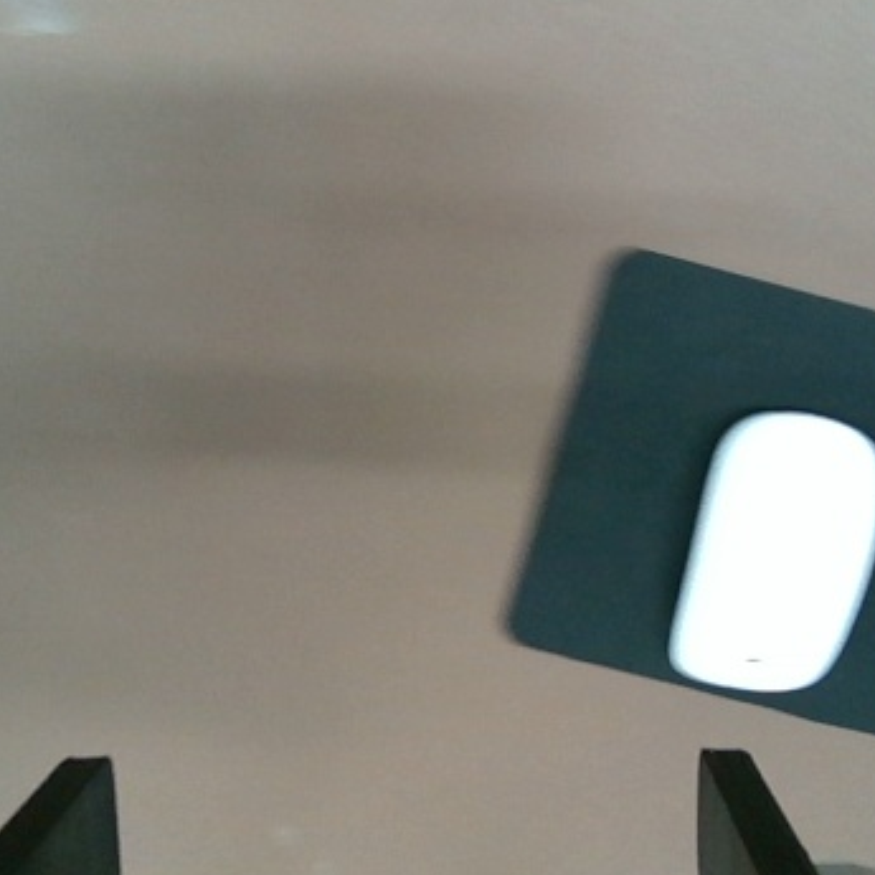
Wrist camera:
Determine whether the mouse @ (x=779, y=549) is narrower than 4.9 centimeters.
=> No
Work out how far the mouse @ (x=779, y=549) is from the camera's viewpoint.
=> 13.3 inches
